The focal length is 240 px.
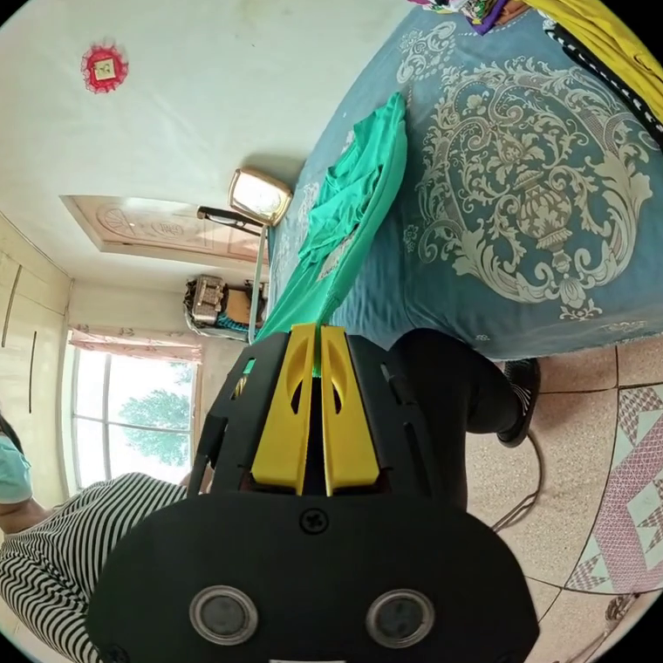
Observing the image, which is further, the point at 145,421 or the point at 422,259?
the point at 145,421

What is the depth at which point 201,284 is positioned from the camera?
2.761 metres

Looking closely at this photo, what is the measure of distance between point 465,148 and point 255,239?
7.313 ft

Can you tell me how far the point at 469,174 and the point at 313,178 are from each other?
0.934m

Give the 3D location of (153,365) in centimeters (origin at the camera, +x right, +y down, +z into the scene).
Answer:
(-280.8, 54.9, 321.7)

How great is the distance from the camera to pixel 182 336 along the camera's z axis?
3.290 m

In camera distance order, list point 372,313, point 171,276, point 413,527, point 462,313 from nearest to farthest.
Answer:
1. point 413,527
2. point 462,313
3. point 372,313
4. point 171,276

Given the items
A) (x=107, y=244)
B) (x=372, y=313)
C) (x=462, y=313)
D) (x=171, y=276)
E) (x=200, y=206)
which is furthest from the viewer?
(x=171, y=276)

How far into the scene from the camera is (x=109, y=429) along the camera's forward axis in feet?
9.116

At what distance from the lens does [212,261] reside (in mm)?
2593

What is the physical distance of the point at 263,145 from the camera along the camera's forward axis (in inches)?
42.53

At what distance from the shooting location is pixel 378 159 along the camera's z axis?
0.541m

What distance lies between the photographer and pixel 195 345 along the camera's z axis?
3.348m

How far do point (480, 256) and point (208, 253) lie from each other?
2889 millimetres

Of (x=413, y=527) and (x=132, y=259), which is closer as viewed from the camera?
(x=413, y=527)

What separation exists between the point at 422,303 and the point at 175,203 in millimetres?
2107

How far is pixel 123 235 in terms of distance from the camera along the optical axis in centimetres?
192.5

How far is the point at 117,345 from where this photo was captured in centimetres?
284.9

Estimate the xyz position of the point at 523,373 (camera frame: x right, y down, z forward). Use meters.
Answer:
(0.608, 0.131, 0.628)

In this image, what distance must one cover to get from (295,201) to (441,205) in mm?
1143

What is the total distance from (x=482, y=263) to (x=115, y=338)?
14.098 ft

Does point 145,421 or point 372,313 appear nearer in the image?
point 372,313

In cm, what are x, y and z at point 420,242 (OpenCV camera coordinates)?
(16.4, -16.3, 41.6)
